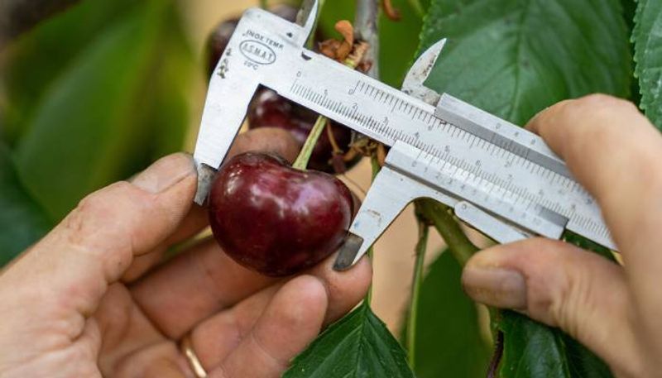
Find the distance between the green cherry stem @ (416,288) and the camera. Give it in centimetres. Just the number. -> 32.5
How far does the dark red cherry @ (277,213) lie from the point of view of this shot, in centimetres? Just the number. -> 29.8
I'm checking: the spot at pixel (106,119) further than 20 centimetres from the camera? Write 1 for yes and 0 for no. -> 1
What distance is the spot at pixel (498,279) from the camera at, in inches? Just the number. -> 11.7
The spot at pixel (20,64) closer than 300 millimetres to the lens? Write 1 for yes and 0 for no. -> 0
